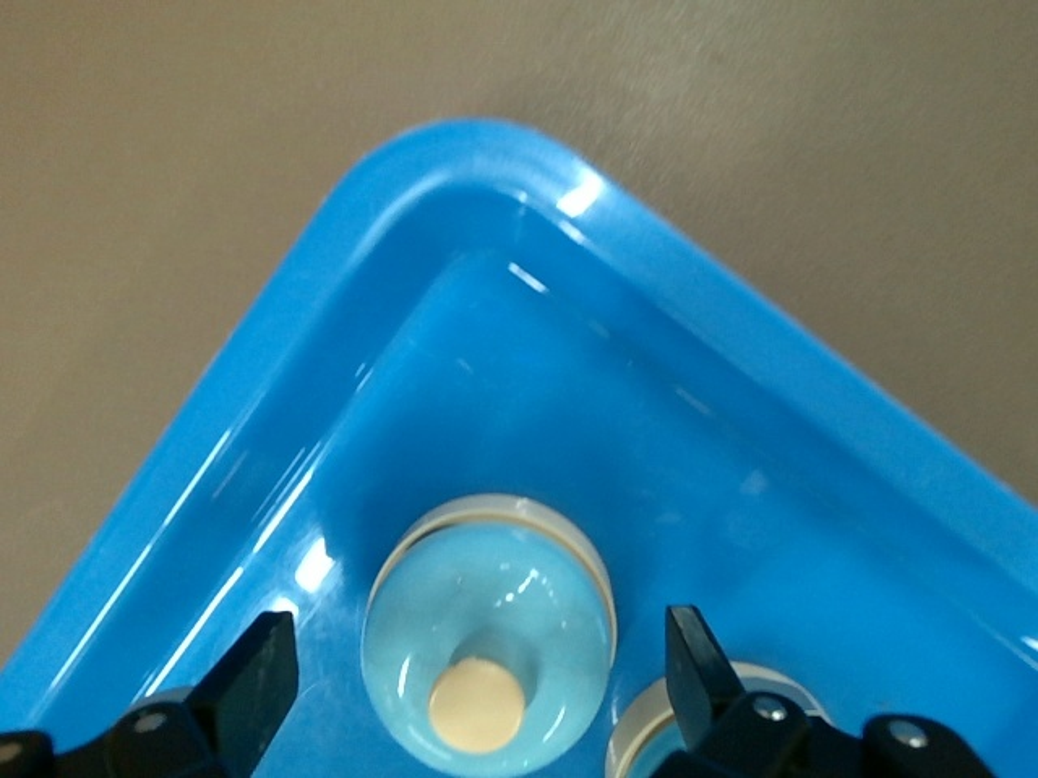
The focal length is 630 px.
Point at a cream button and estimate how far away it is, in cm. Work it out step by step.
Location: (477, 705)
Edges: (443, 673), (510, 739)
Size in the image = √((510 - 443)² + (739 - 673)²) = 94 px
Real size ≈ 2.1 cm
Depth = focal length × real size / size in the image = 630 × 2.1 / 94 = 14.1 cm
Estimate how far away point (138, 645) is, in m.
0.157
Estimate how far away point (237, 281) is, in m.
0.167
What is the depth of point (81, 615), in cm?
13.8
